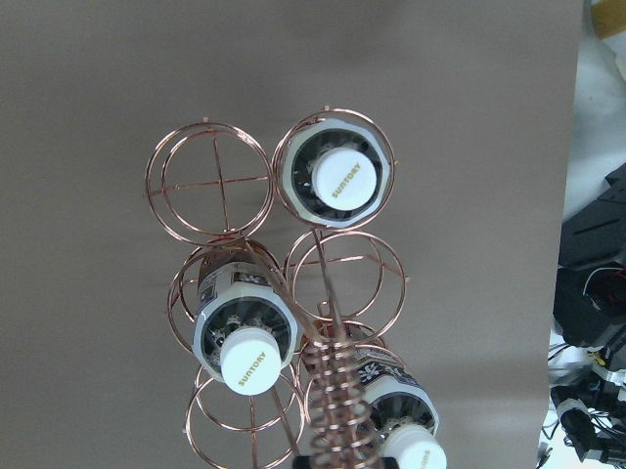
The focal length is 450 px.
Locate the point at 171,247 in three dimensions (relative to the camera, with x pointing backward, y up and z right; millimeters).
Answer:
(-471, -11, -147)

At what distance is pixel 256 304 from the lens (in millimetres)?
294

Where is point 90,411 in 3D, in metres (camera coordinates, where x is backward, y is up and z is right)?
(-0.502, -0.193, -0.247)

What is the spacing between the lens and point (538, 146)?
1.522 ft

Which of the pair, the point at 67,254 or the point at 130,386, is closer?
the point at 67,254

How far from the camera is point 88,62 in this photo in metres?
0.433

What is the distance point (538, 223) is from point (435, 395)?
0.220 metres

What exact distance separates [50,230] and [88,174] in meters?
0.071

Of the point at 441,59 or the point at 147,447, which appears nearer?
the point at 441,59

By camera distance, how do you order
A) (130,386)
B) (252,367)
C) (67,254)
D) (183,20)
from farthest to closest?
(130,386) → (67,254) → (183,20) → (252,367)

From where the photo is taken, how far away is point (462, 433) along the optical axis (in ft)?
1.724

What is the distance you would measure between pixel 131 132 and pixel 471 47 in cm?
34.3

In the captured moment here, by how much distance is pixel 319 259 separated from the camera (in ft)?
1.552

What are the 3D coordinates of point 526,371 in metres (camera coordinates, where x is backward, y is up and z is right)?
(-0.513, -0.152, 0.241)

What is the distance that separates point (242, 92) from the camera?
44.3cm

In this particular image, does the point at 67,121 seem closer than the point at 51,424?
Yes

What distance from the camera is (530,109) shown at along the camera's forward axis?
45.7 centimetres

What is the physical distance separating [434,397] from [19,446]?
47.1 cm

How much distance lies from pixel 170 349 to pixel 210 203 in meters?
0.165

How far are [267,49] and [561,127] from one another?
0.305 metres

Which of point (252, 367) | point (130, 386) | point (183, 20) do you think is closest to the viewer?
point (252, 367)

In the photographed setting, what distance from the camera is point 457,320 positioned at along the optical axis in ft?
1.633

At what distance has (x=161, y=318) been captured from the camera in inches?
19.09
